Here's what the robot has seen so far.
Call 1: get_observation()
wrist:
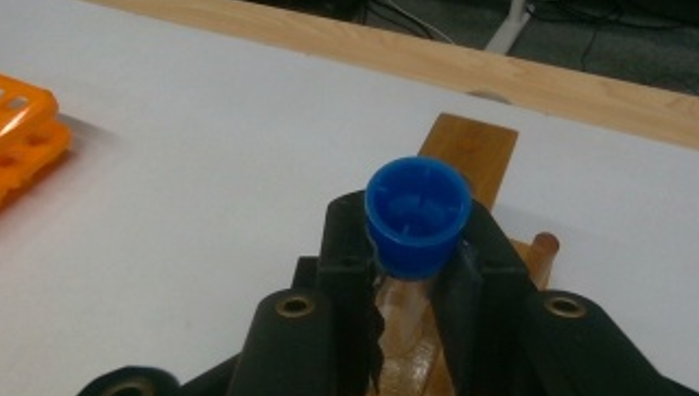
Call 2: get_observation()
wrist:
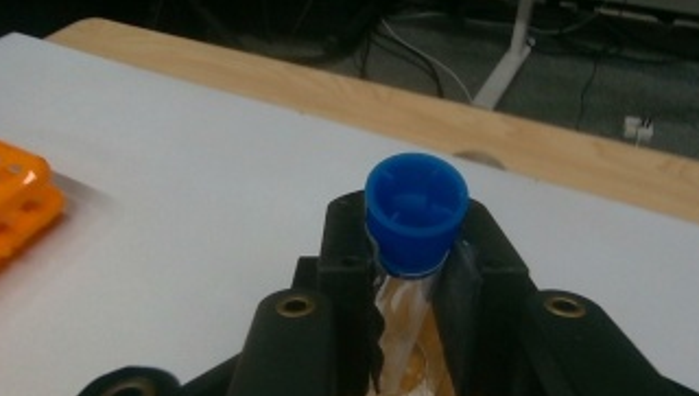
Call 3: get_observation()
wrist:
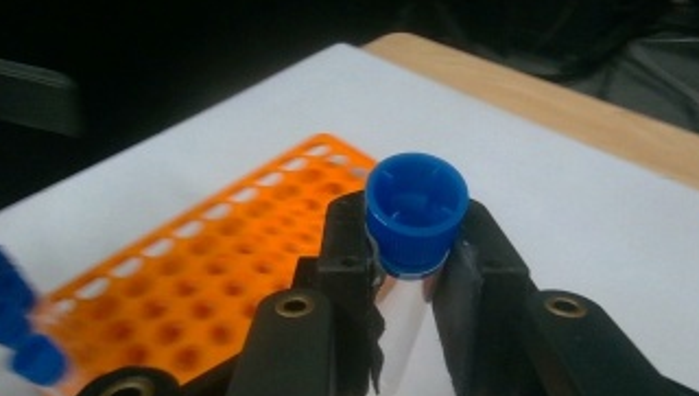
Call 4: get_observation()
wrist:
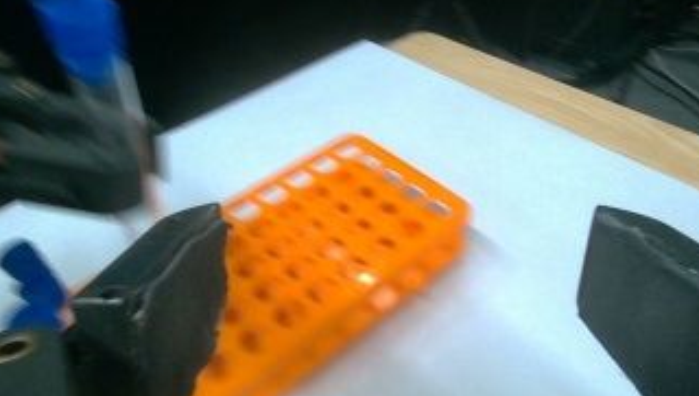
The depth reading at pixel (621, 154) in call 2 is 38.6 centimeters.
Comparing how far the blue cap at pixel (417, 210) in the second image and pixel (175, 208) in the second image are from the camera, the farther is pixel (175, 208) in the second image.
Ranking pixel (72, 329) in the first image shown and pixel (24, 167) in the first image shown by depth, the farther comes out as pixel (24, 167) in the first image shown.
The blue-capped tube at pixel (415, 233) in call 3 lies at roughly 7.9 centimeters from the camera.
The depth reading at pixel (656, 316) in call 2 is 26.0 centimeters.
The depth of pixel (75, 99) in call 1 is 38.2 centimeters.
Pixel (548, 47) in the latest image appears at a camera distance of 145.4 centimeters.
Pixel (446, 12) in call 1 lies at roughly 174.8 centimeters from the camera.
